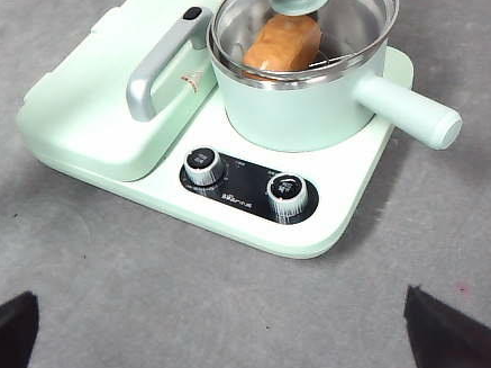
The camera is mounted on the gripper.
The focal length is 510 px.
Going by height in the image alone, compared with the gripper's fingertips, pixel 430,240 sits higher.
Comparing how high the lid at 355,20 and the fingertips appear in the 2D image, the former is higher.
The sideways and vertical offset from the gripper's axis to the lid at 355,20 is 116 millimetres right and 46 millimetres up.
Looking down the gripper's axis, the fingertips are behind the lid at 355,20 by 356 millimetres.
